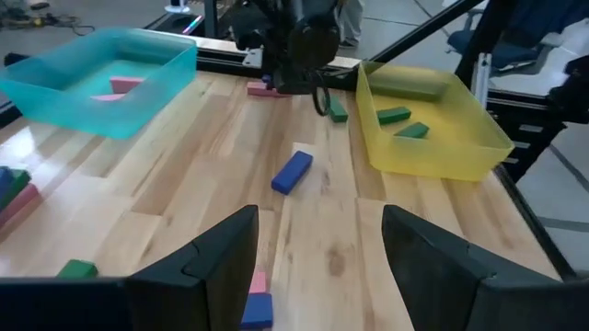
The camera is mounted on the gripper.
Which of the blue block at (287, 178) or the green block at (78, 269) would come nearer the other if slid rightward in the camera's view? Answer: the green block
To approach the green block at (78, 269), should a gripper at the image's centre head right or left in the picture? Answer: left
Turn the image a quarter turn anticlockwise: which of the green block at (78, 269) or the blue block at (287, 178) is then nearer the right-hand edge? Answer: the green block
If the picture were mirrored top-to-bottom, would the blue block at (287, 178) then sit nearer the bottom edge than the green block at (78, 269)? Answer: yes
